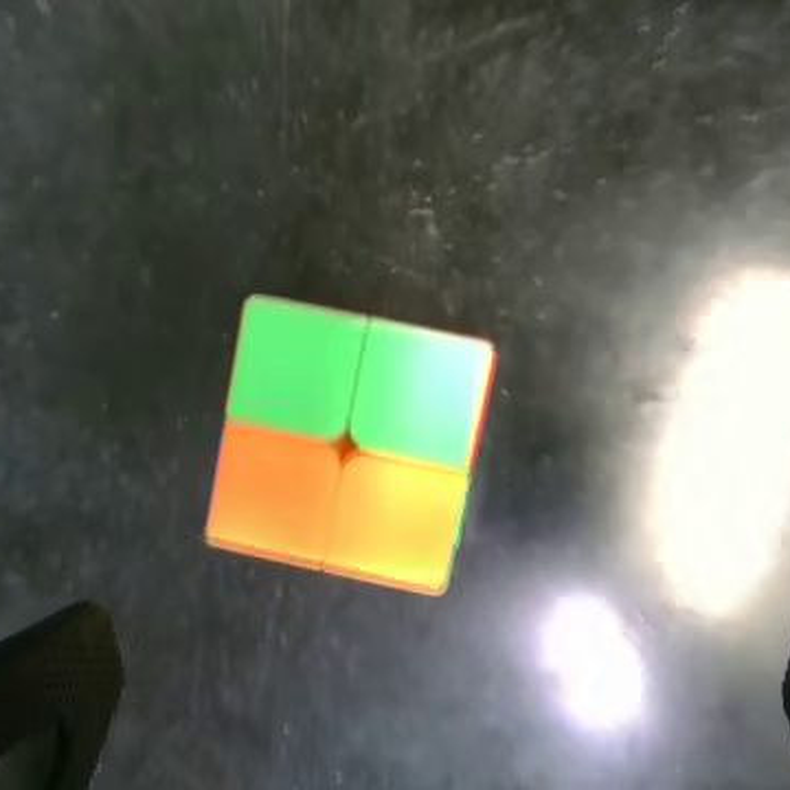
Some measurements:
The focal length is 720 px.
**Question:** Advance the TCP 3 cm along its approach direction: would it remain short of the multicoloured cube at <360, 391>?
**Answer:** yes

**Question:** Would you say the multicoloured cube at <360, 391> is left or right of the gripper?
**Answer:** Left for the multicoloured cube at <360, 391>.

